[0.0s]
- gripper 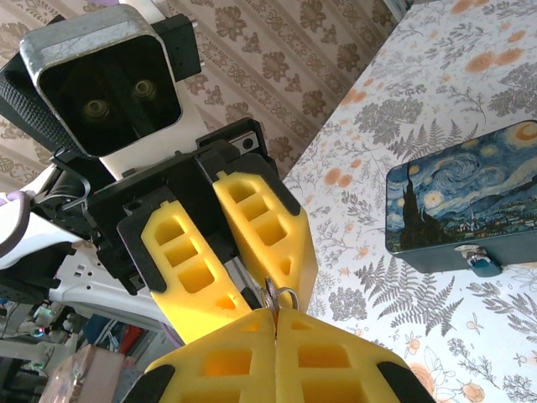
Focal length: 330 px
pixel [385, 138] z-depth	59.6 centimetres
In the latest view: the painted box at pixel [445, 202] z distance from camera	36.5 centimetres
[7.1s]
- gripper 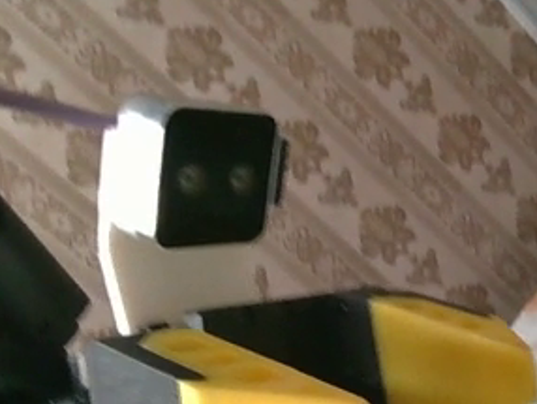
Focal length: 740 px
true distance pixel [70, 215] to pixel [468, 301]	43.6 centimetres
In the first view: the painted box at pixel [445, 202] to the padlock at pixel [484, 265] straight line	7.9 centimetres
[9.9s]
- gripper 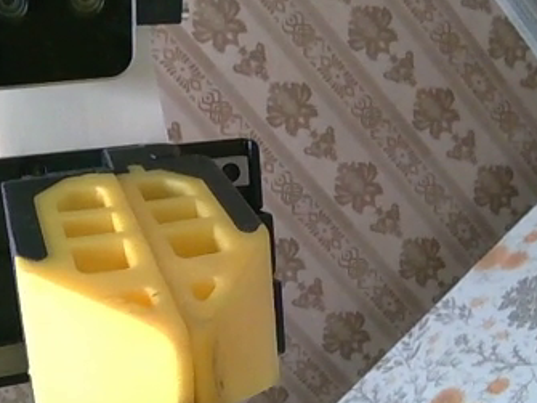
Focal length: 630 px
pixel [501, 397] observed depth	58.5 centimetres
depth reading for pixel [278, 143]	79.2 centimetres
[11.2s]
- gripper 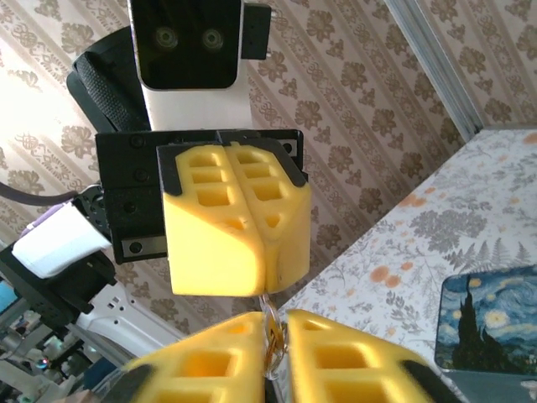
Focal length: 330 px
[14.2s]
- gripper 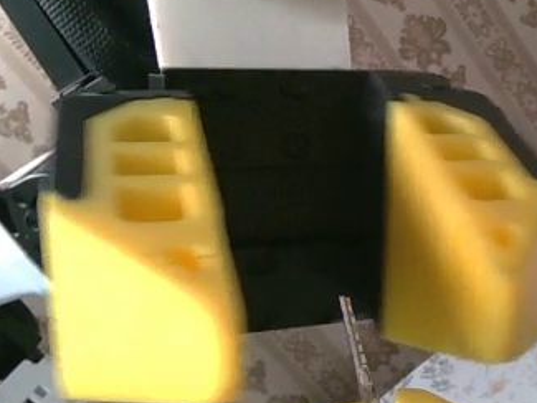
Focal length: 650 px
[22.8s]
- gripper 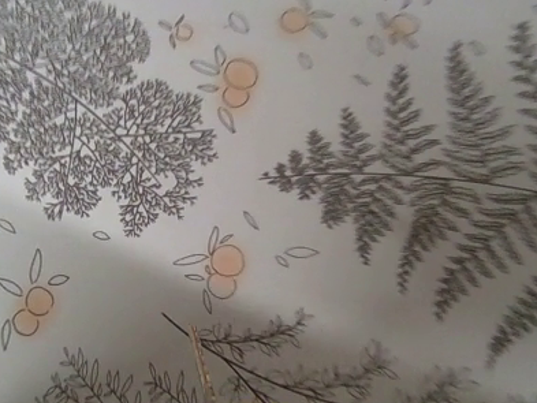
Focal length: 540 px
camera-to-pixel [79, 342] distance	15.7 centimetres
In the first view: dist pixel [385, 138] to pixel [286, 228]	52.9 centimetres
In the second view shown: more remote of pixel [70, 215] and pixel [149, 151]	Pixel [70, 215]
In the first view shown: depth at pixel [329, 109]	84.4 centimetres
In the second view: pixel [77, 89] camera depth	75.4 centimetres
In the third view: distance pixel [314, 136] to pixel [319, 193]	7.1 centimetres
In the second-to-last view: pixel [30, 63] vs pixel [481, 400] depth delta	10.0 centimetres
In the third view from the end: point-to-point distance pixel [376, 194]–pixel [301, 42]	40.7 centimetres
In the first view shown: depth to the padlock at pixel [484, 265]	35.3 centimetres
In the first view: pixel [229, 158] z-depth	15.0 centimetres
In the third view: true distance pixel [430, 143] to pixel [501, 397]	36.3 centimetres
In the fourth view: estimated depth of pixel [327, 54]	74.4 centimetres
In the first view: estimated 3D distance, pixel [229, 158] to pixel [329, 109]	74.7 centimetres
